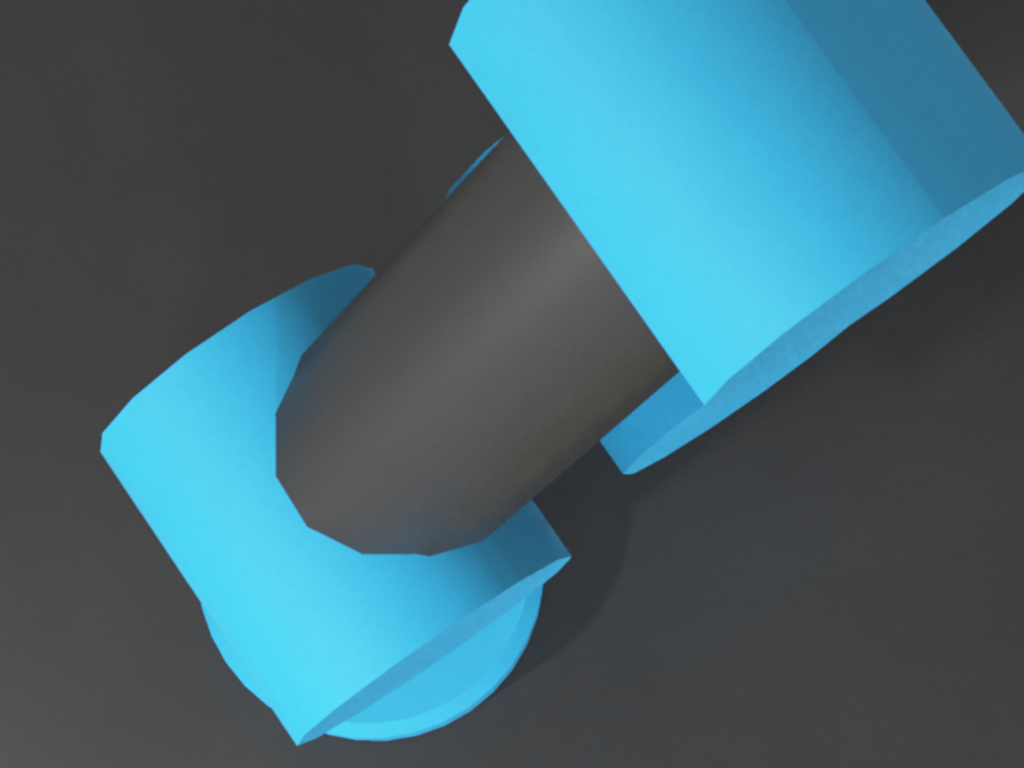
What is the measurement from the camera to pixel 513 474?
540mm

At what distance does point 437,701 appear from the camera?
74.4 cm

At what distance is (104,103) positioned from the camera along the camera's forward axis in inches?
31.77

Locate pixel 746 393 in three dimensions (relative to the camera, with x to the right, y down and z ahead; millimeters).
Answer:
(59, 2, 674)

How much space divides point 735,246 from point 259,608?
6.84 inches

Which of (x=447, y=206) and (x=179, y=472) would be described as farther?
(x=179, y=472)

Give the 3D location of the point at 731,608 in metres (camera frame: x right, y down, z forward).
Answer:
(0.064, 0.066, 0.782)

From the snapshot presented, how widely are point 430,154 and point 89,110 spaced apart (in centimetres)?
10.4

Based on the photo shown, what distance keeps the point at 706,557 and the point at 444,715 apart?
0.312ft

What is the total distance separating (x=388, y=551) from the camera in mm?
568

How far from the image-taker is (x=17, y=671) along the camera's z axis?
2.559 feet

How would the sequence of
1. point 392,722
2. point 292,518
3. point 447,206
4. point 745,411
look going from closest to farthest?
point 447,206
point 292,518
point 392,722
point 745,411

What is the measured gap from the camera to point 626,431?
0.645 meters

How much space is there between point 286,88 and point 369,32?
3.0cm

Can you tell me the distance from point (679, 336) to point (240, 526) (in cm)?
14.4

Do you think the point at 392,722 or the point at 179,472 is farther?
the point at 392,722

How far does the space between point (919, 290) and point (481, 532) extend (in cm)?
26.9

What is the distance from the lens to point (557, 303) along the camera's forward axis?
496 mm

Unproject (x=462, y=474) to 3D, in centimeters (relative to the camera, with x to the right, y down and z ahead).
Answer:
(-1.0, 1.8, 54.0)

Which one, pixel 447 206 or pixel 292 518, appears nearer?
pixel 447 206

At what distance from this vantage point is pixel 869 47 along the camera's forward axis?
452 mm

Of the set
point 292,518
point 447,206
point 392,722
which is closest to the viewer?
point 447,206

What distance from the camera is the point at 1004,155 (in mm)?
456
